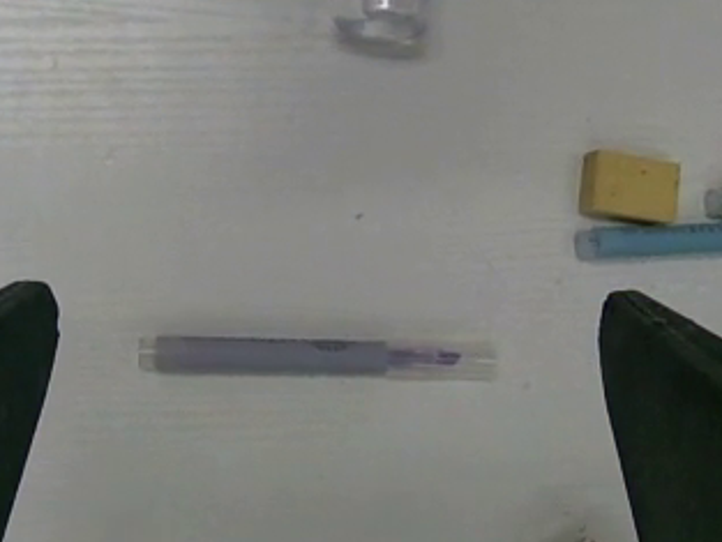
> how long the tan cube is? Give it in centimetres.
Approximately 3.5 cm.
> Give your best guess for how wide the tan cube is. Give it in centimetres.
Approximately 2.3 cm.
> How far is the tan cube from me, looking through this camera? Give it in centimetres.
Approximately 31.8 cm.
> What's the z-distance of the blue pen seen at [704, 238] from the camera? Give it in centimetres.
Approximately 32.6 cm.
